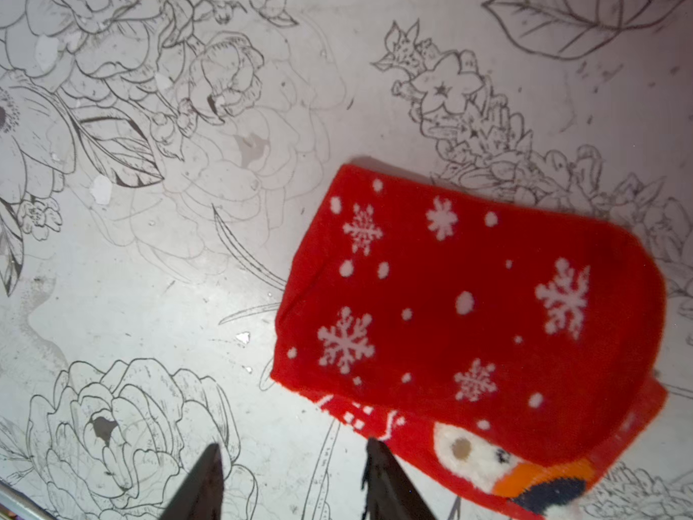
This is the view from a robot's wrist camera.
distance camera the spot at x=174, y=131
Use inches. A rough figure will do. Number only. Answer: 5
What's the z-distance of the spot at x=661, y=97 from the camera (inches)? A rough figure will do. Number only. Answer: 5
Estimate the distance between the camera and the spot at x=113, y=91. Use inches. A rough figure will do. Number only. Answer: 5
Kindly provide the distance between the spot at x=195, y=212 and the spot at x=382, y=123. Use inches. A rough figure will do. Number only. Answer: 3
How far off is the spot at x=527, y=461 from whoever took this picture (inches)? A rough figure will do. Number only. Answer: 5
